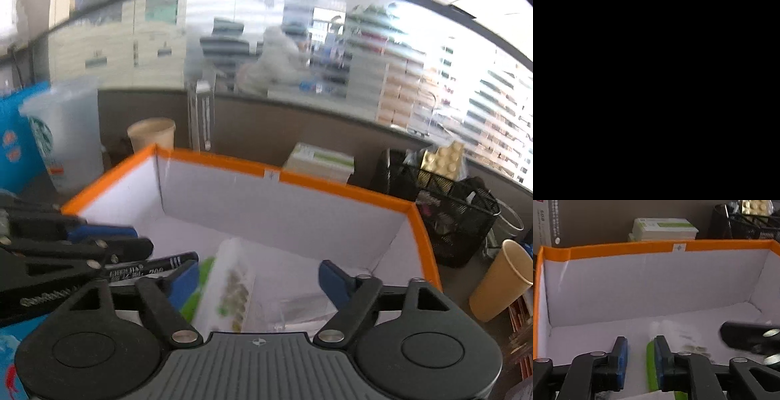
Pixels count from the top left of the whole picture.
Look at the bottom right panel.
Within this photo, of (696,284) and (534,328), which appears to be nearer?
(534,328)

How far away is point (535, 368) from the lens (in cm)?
8.4

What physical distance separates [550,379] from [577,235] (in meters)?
0.338

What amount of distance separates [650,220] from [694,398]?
14.34 inches

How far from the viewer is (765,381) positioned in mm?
83

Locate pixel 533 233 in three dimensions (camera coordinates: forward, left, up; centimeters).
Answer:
(31.2, 16.8, 9.0)

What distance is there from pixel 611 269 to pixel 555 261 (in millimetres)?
55

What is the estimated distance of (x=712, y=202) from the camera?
0.423 m

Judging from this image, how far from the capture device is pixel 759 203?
440 mm

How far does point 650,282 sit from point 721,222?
7.48 inches

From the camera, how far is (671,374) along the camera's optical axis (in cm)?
9.6

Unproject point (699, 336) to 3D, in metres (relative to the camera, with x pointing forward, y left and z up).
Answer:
(0.294, -0.051, -0.043)

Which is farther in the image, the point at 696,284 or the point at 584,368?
the point at 696,284

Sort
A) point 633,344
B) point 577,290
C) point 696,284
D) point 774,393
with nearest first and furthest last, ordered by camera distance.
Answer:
point 774,393 < point 577,290 < point 633,344 < point 696,284

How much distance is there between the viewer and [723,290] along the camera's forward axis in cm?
32.3

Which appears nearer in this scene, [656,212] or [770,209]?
[656,212]

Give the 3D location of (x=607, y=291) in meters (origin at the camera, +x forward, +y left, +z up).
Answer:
(0.260, 0.051, 0.008)

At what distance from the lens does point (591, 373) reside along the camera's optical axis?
0.084 metres

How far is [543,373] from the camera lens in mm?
82

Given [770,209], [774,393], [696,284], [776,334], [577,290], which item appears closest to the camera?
[774,393]

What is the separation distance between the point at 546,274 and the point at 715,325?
206 millimetres

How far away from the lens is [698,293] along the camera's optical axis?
1.011 ft

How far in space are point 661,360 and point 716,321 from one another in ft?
0.738
